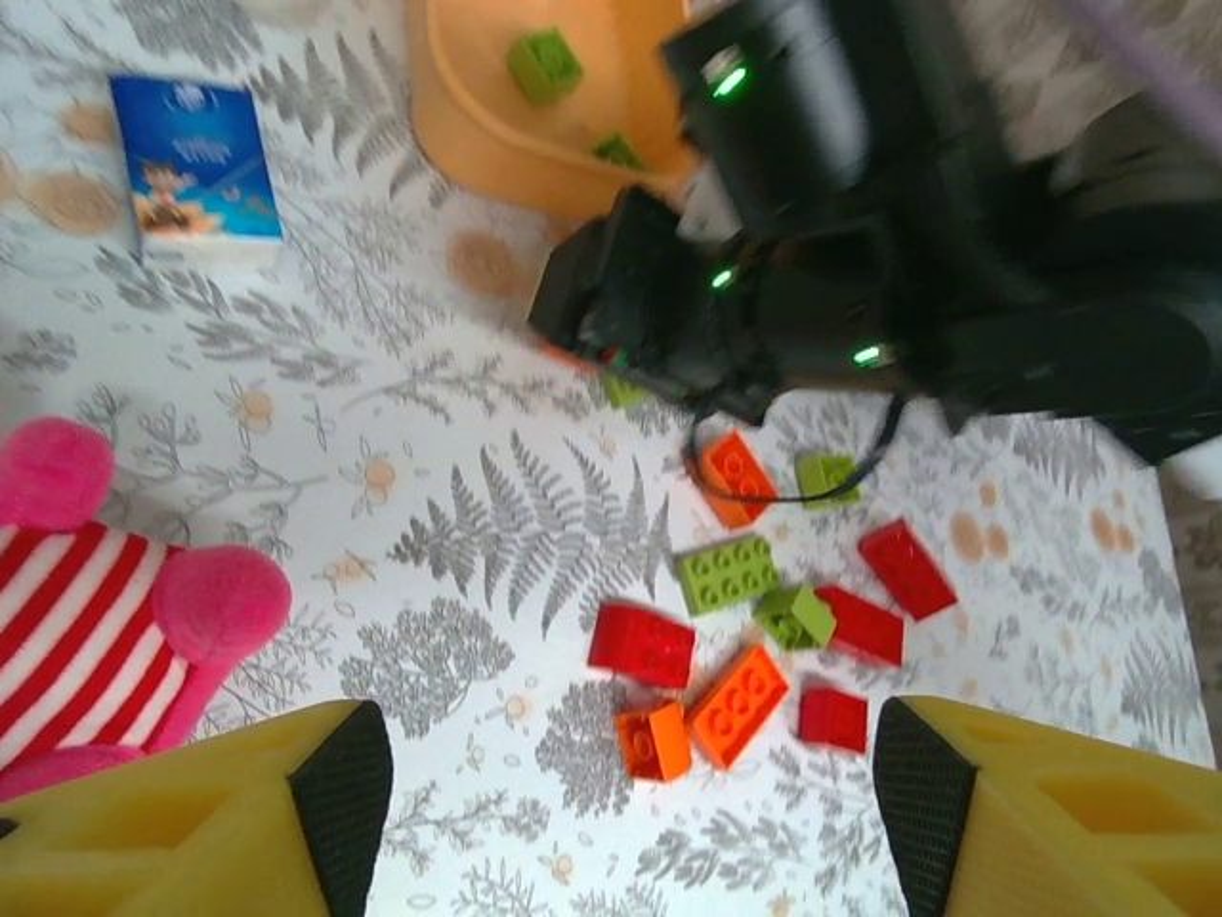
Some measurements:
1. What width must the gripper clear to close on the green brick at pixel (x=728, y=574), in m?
I'd put it at 0.032 m.
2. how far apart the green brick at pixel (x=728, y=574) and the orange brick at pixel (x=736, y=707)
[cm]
7.0 cm or so.
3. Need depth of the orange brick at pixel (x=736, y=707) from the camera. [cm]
The depth is 39.2 cm.
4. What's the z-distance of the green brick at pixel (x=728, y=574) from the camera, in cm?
Estimated at 41.0 cm.
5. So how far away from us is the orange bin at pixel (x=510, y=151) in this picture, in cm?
35.4 cm from the camera.
